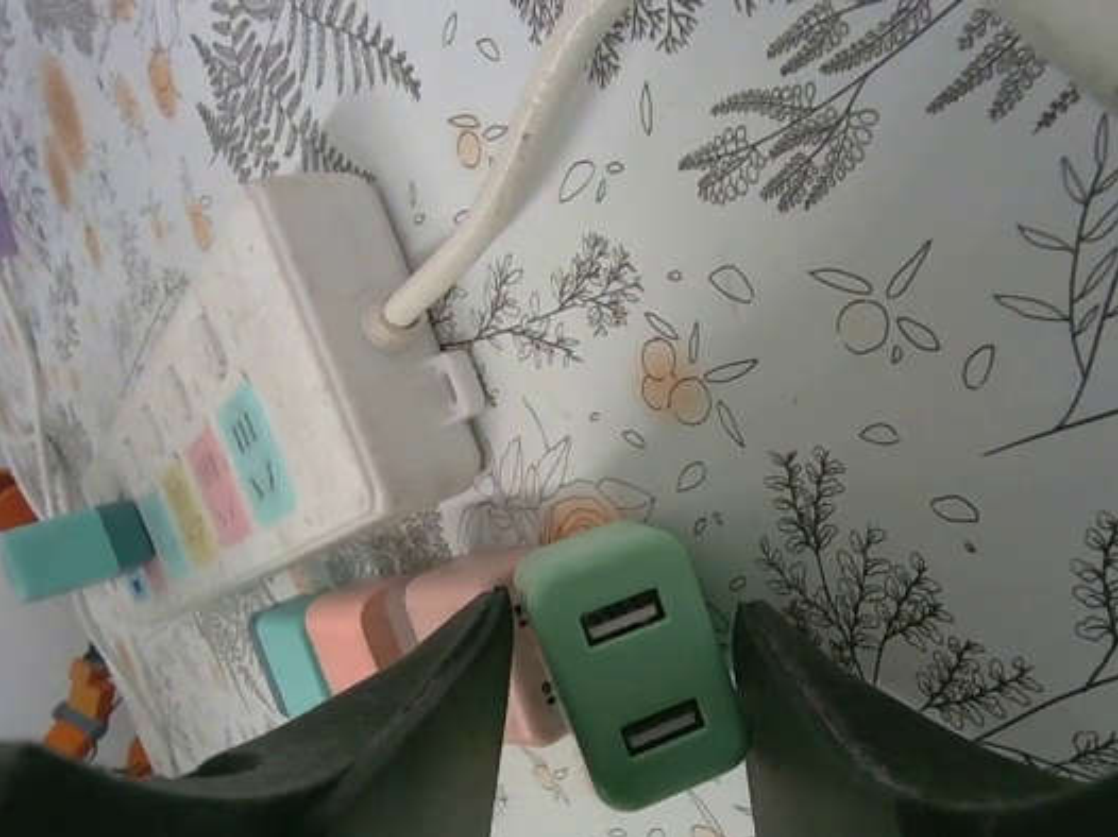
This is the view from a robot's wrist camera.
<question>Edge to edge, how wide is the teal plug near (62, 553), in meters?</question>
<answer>~0.028 m.</answer>
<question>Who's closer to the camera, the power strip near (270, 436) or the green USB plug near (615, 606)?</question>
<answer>The green USB plug.</answer>
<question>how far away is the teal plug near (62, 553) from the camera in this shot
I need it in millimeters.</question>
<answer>~314 mm.</answer>
